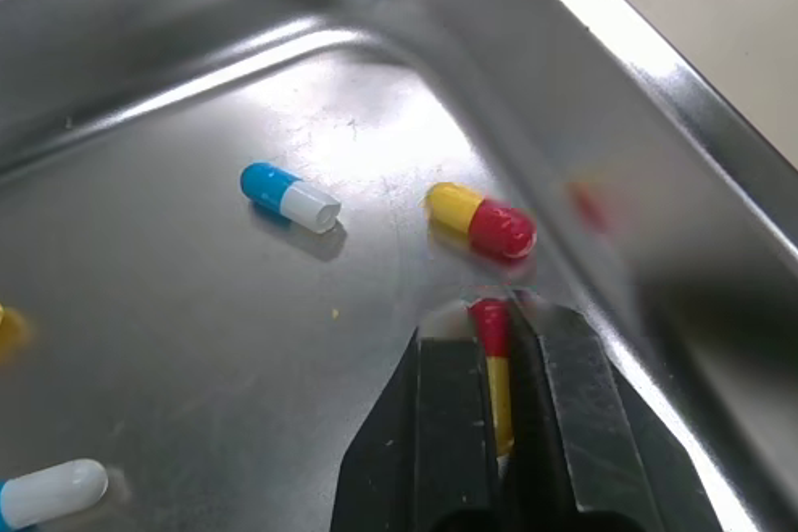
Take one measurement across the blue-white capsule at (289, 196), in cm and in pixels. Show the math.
Real size ≈ 1.9 cm
Edge pixels: (242, 173), (336, 220)
Apparent size = √((336 − 242)² + (220 − 173)²) = 105 px
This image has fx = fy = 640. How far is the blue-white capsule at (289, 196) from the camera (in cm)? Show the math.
Distance = focal length × real size ÷ apparent size = 640 × 1.9 ÷ 105 = 11.6 cm
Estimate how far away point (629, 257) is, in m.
0.105
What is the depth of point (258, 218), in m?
0.114
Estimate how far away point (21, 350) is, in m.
0.104
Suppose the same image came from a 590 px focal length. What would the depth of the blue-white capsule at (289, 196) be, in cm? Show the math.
Distance = focal length × real size ÷ apparent size = 590 × 1.9 ÷ 105 = 10.7 cm
